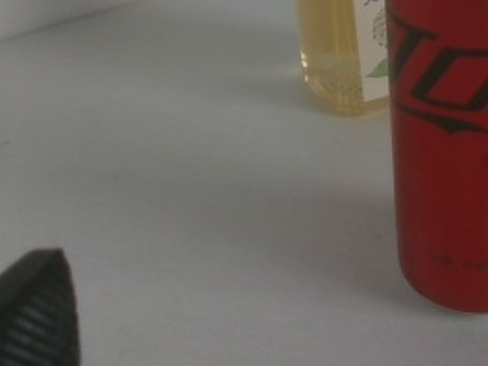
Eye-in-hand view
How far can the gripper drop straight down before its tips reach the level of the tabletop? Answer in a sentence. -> The drop is 150 millimetres.
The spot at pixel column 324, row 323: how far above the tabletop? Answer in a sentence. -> Its height is 0 millimetres.
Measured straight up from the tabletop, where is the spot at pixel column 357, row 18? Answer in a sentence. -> It's 56 millimetres up.
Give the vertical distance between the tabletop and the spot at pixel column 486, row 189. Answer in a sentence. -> It's 64 millimetres up.
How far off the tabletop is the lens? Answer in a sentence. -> The camera is at 240 millimetres.
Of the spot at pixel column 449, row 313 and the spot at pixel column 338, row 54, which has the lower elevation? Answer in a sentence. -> It's the spot at pixel column 449, row 313.
